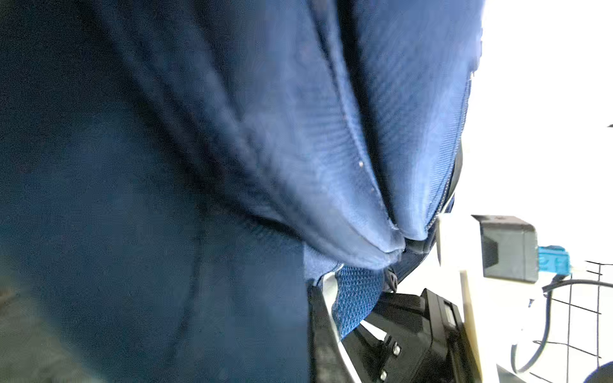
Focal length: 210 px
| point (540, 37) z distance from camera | 406 mm |
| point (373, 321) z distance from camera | 161 mm |
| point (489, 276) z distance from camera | 125 mm |
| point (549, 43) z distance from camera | 406 mm |
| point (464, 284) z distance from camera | 132 mm |
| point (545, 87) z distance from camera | 467 mm |
